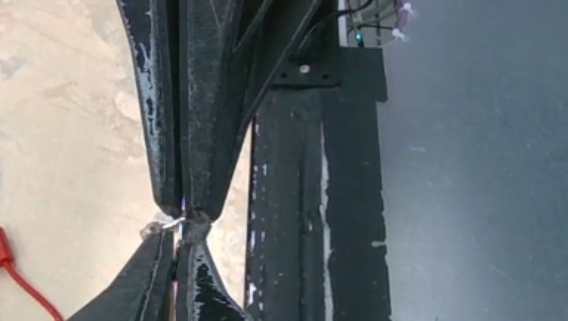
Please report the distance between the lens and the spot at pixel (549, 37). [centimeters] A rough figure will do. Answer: 67 cm from the camera.
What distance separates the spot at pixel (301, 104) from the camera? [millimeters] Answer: 605 mm from the camera.
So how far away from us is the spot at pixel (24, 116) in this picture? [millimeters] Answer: It's 586 mm away.
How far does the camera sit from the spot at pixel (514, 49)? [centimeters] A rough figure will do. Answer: 66 cm from the camera.
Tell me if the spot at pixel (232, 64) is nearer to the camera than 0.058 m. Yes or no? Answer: No
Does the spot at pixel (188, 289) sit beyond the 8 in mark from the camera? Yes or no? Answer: No
